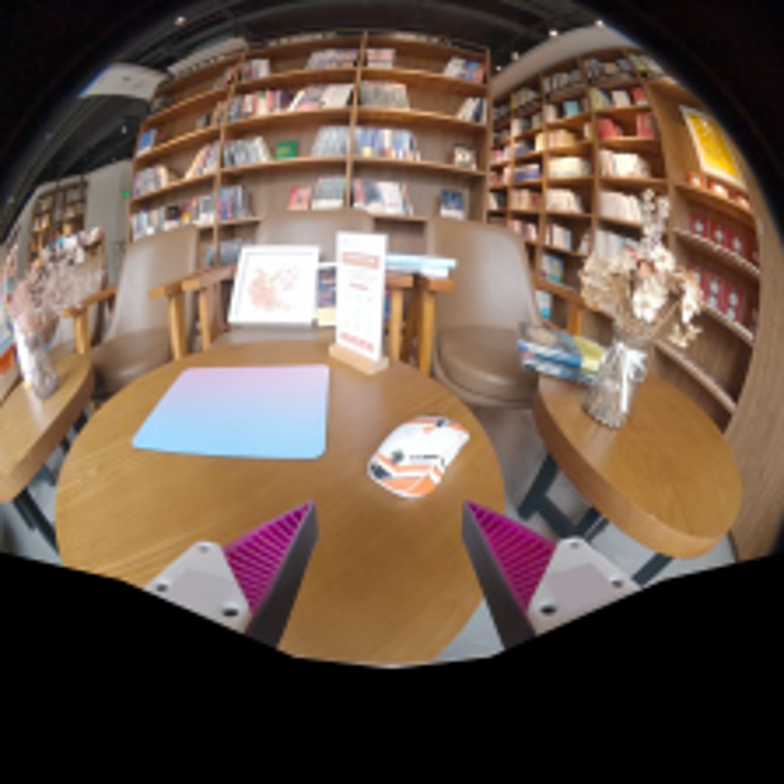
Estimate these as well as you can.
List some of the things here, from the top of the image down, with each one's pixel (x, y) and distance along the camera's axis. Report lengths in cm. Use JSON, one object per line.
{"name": "stack of books", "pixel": [369, 194], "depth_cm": 157.2}
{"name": "brown leather chair", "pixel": [320, 229], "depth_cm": 97.4}
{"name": "white table sign", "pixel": [358, 257], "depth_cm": 42.5}
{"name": "stack of books", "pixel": [397, 264], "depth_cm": 74.2}
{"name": "white framed picture", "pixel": [271, 281], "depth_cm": 93.5}
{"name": "stack of books", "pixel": [544, 348], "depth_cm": 53.6}
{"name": "brown leather chair", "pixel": [477, 355], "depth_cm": 83.3}
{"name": "clear glass vase", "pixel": [621, 372], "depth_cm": 35.2}
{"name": "pink and blue mousepad", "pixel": [267, 411], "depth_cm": 37.1}
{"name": "orange and white mouse", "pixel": [411, 460], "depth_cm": 27.5}

